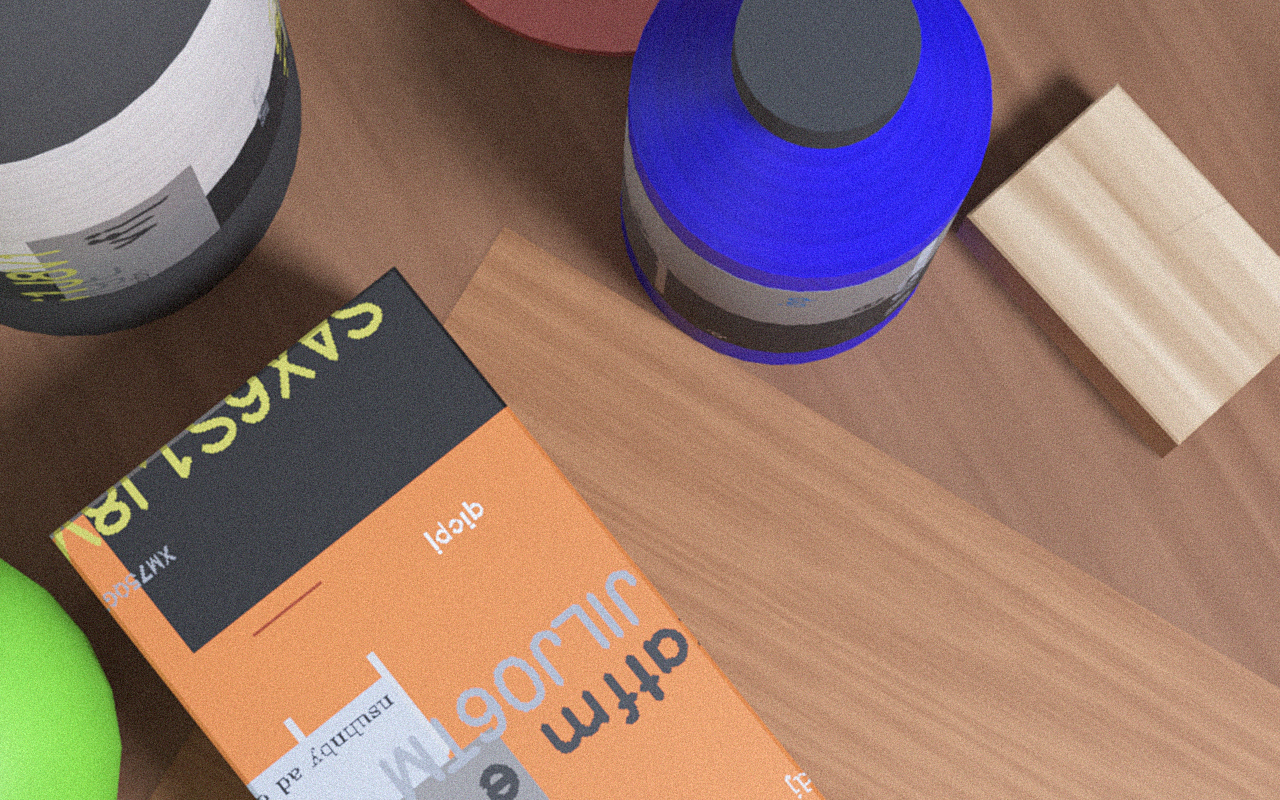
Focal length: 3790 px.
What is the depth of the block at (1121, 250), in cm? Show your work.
Actual span ≈ 5.9 cm
Edge pixels: (1034, 155), (1244, 384)
Span in pixels = √((1244 − 1034)² + (384 − 155)²) = 311 px
Depth = focal length × actual span ÷ span in pixels = 3790 × 5.9 ÷ 311 = 71.9 cm
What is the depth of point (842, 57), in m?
0.606
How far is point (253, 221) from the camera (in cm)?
72.0
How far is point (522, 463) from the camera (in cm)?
66.8
